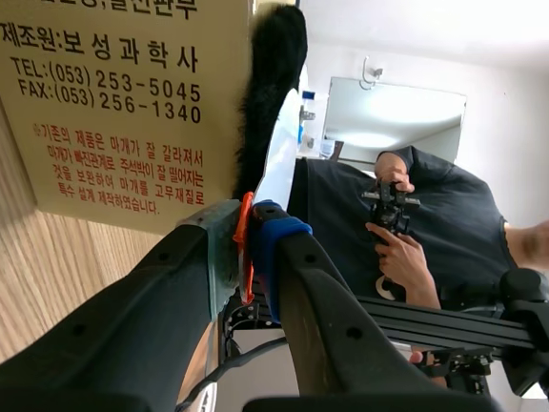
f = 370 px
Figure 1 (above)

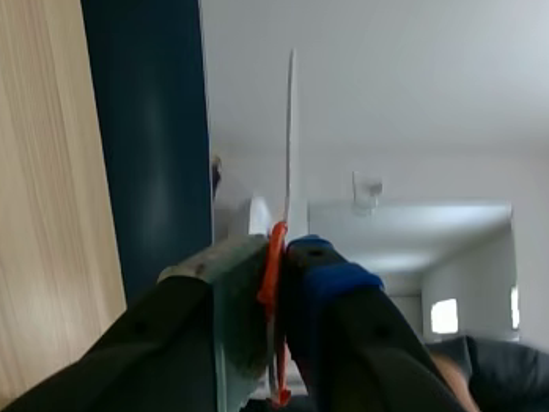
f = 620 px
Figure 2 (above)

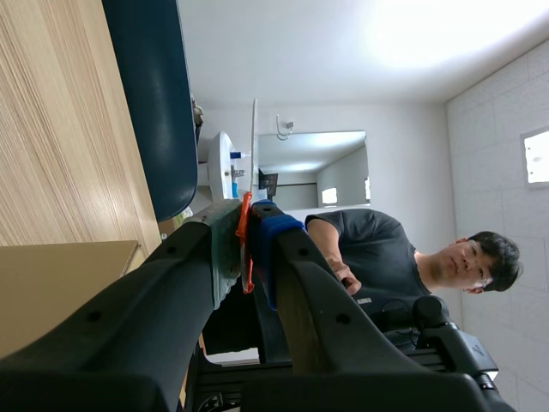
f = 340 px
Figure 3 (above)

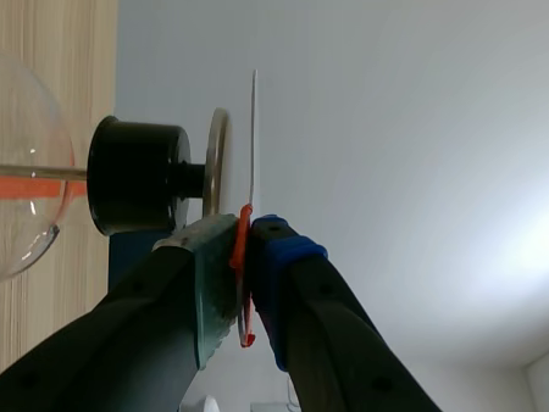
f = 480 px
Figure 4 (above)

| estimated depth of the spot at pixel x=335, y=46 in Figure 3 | 1.87 metres. |
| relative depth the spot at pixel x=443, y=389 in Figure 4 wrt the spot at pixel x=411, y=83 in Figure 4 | 1.51 metres. |
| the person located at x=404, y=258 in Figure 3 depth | 1.19 metres. |
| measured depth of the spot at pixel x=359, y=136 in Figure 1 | 2.93 metres. |
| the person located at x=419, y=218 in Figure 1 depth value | 1.01 metres. |
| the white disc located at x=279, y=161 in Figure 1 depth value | 0.15 metres. |
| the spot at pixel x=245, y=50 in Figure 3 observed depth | 1.90 metres. |
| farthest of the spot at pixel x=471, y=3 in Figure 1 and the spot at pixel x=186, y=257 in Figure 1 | The spot at pixel x=471, y=3 in Figure 1. |
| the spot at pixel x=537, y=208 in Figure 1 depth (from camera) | 2.46 metres. |
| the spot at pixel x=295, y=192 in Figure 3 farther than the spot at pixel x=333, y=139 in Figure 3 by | 0.62 metres. |
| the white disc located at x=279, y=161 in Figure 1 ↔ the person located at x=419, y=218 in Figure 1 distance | 0.95 metres. |
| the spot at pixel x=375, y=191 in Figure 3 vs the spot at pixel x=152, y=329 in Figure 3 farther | The spot at pixel x=375, y=191 in Figure 3. |
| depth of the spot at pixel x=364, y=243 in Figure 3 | 1.17 metres. |
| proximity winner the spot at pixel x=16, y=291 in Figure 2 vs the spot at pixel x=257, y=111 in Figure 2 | The spot at pixel x=16, y=291 in Figure 2. |
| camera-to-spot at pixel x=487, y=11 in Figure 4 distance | 1.03 metres. |
